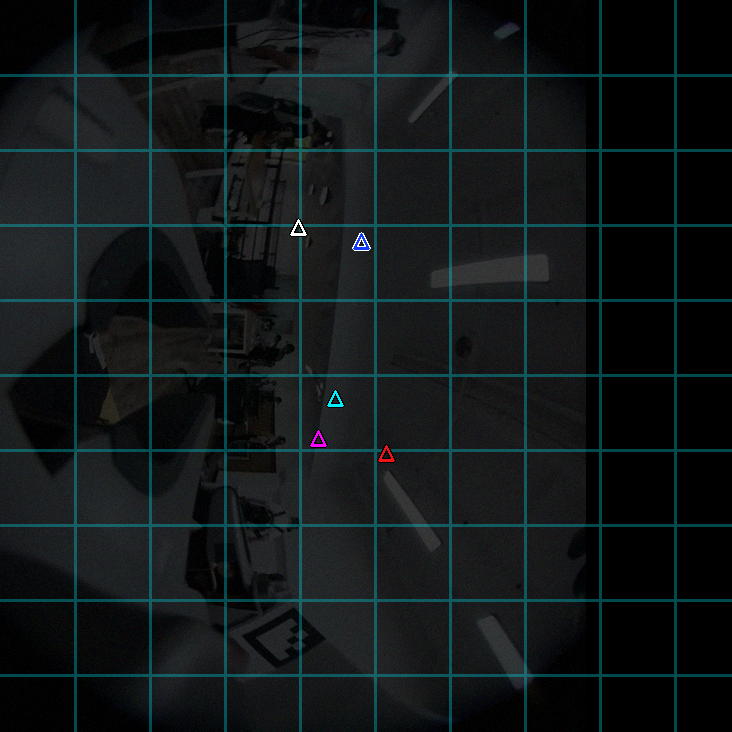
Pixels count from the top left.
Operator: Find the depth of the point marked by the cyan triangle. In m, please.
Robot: Approximately 3.05 m.
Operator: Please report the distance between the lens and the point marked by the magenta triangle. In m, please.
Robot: About 3.19 m from the camera.
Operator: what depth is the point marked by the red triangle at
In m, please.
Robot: About 2.77 m.
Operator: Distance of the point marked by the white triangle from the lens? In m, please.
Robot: Its depth is about 4.29 m.
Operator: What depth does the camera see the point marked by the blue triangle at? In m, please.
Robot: That's 2.48 m.
